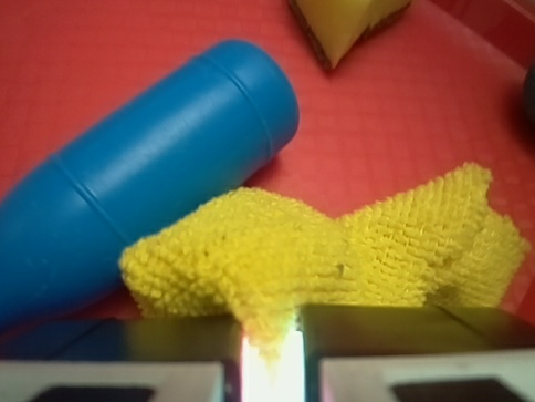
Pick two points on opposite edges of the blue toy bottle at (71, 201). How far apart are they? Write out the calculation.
Real size ≈ 2.6 cm
Endpoints: (41, 165), (118, 258)
Apparent size = √((118 - 41)² + (258 - 165)²) = 121 px
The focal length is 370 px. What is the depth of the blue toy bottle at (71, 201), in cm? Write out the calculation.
Depth = focal length × real size / apparent size = 370 × 2.6 / 121 = 8.0 cm
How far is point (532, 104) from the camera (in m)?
0.125
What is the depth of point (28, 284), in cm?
7.1
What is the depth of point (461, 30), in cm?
15.5
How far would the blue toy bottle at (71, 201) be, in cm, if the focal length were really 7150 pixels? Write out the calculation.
Depth = focal length × real size / apparent size = 7150 × 2.6 / 121 = 153.6 cm
